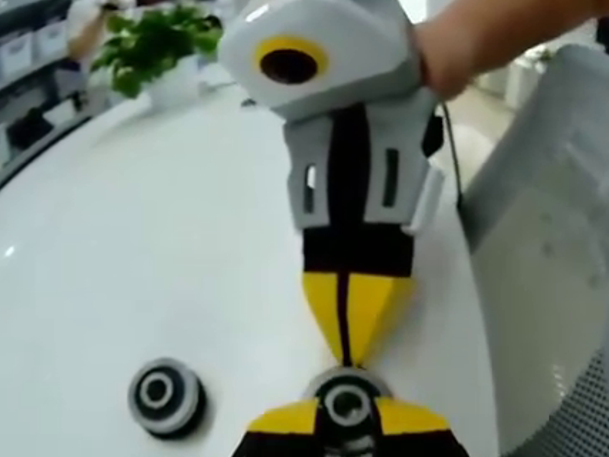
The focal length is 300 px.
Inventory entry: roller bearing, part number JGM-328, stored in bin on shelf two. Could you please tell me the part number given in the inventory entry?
Part number JGM-328
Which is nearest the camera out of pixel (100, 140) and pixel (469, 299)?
Pixel (469, 299) is closer to the camera.
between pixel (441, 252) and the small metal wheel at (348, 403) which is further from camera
Pixel (441, 252), I'd say.
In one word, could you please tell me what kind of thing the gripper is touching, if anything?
Wheel
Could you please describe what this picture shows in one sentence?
A hand-held gray, black and yellow gripper is reaching down to a round metal part on a white table, with a similar part to the left and a green plant in the background.
